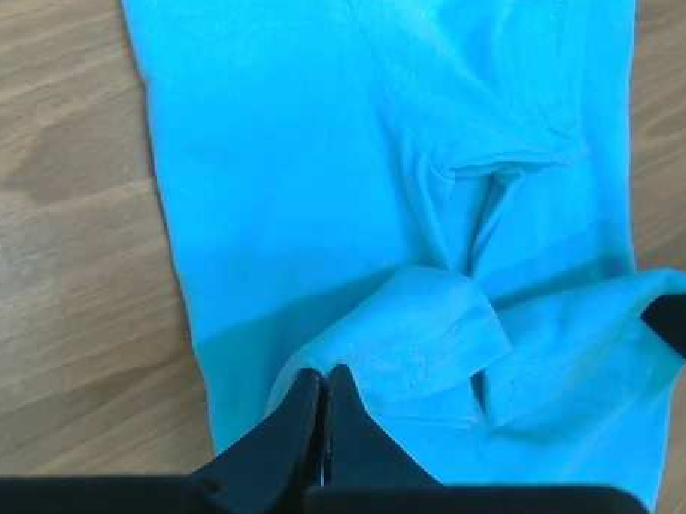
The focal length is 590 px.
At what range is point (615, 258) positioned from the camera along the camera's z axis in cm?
27.4

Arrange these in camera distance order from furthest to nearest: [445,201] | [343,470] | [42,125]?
[445,201] > [42,125] > [343,470]

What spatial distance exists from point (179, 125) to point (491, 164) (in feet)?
0.380

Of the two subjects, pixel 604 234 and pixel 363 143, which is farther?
pixel 604 234

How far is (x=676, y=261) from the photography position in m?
0.299

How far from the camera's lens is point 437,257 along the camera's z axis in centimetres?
22.8

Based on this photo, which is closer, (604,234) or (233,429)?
(233,429)

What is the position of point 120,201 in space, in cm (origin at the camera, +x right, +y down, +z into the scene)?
(-7.2, -1.8, 19.2)

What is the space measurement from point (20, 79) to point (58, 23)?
0.069 ft

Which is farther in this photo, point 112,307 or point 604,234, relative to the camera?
point 604,234

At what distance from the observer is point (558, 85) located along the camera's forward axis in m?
0.247

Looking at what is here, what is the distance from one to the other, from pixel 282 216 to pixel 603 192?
0.155 meters

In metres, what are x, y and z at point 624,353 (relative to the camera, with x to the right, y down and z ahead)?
(0.120, 0.041, 0.244)

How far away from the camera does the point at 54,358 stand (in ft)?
0.608

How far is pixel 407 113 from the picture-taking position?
0.219 meters

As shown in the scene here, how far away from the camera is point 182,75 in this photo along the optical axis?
0.633ft

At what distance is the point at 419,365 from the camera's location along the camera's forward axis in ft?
0.633

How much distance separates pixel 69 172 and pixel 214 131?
0.154 feet

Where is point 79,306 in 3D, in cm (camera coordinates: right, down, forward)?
(-8.5, 1.6, 18.8)

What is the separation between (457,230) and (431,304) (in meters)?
0.054

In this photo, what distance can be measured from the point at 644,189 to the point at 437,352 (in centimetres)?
16.1

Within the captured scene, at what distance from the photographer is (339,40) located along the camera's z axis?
21.2 cm

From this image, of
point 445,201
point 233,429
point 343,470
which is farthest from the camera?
point 445,201
